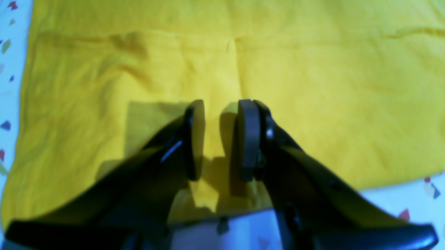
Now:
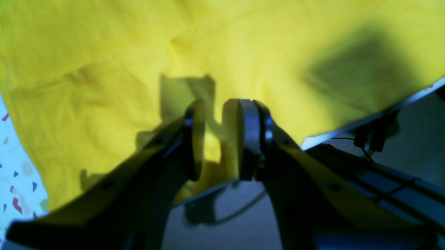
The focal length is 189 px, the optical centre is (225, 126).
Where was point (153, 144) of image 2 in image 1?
on the gripper
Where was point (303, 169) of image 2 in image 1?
on the gripper
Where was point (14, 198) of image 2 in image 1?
out of view
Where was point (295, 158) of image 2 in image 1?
on the gripper
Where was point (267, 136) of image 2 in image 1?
on the gripper
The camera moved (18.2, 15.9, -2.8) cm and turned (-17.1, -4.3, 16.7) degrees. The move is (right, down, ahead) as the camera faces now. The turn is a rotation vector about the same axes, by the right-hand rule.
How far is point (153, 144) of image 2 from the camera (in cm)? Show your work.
Same point in image 1: it moves with the camera, so can't triangulate
Estimated depth ~ 8.2 cm
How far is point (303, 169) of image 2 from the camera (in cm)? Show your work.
Same point in image 1: it moves with the camera, so can't triangulate
Estimated depth ~ 6.7 cm
